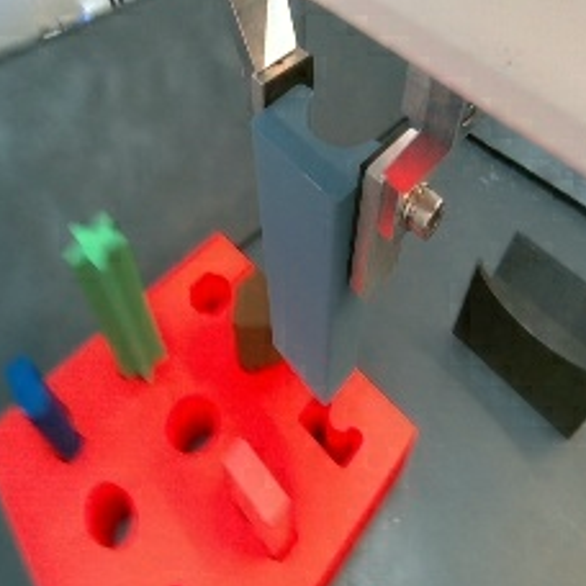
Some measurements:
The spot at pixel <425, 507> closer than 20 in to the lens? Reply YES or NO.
YES
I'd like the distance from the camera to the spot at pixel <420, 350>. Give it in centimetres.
38.6 cm
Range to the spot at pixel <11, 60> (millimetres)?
351 mm
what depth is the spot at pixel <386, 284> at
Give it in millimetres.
427 mm
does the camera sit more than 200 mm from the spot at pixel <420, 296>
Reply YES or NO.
YES
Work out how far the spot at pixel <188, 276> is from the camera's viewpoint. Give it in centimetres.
36.9 cm
